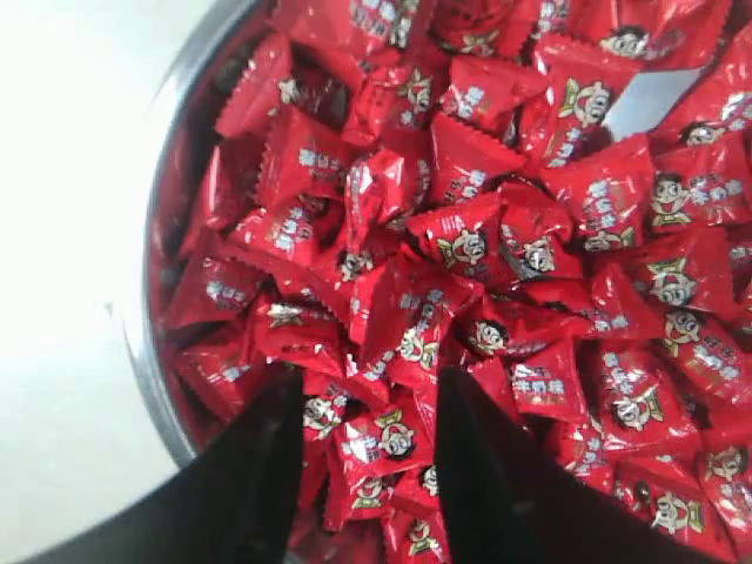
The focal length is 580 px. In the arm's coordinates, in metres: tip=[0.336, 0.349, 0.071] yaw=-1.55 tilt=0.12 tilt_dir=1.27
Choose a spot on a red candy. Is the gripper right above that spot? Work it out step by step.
Red candy: at (604, 188)
Going straight down, the gripper lands at: (384, 335)
Offset right in the picture: about 0.061 m
Offset up in the picture: about 0.035 m
Picture right, in the arm's axes = (cos(yaw), sin(yaw)) = (cos(-1.55), sin(-1.55)) = (0.021, -1.000)
Picture up, in the arm's axes = (-sin(yaw), cos(yaw)) = (1.000, 0.021)
Move = offset right * picture right + offset up * picture up = 0.061 * (0.021, -1.000) + 0.035 * (1.000, 0.021) = (0.036, -0.060) m
Goal = tip + move = (0.336, 0.349) + (0.036, -0.060) = (0.372, 0.289) m
Length of the move = sqrt(0.036^2 + (-0.060)^2) = 0.070 m
Lined up (within 0.02 m)? 0.070 >= 0.02, so no
